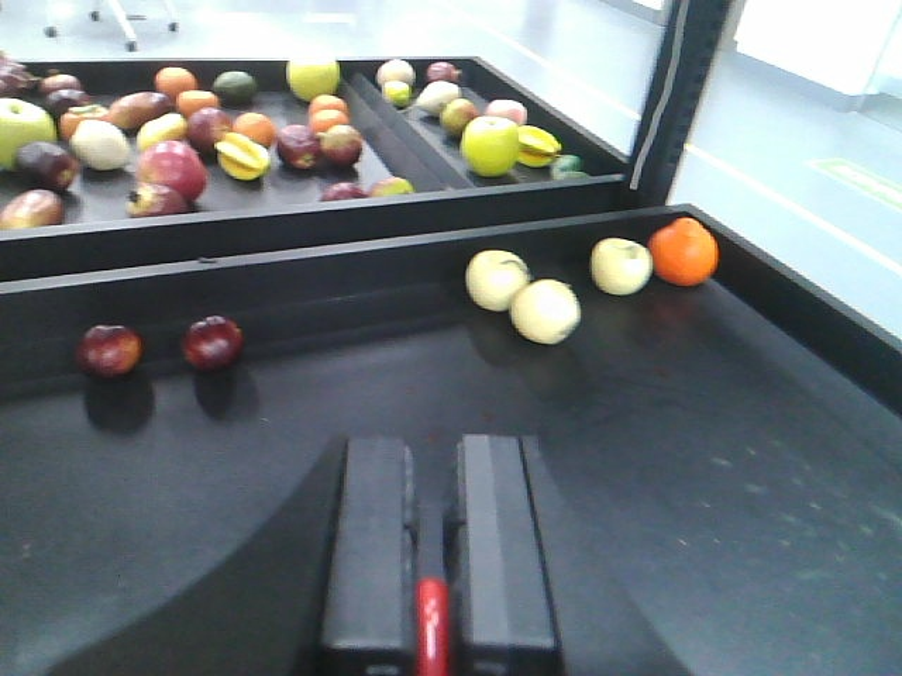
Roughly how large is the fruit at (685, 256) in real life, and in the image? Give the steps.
Actual size ~ 9.5 cm
Edges: (667, 226), (701, 283)
Apparent size = sqrt((701 - 667)**2 + (283 - 226)**2) = 66 px
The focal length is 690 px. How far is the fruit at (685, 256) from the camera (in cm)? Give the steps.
Depth = focal length * actual size / apparent size = 690 * 9.5 / 66 = 99.3 cm
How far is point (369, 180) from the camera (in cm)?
122.6
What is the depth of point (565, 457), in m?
0.72
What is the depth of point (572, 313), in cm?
84.5
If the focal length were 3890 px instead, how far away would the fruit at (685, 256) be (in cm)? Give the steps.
Depth = focal length * actual size / apparent size = 3890 * 9.5 / 66 = 559.9 cm
